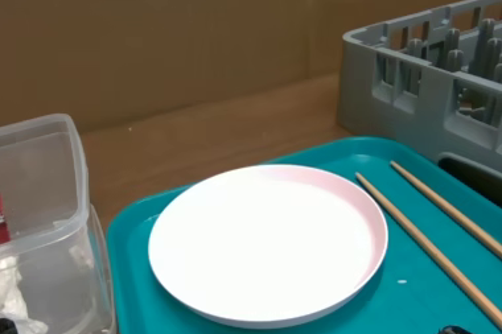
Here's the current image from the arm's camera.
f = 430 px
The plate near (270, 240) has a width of 18.3 cm.
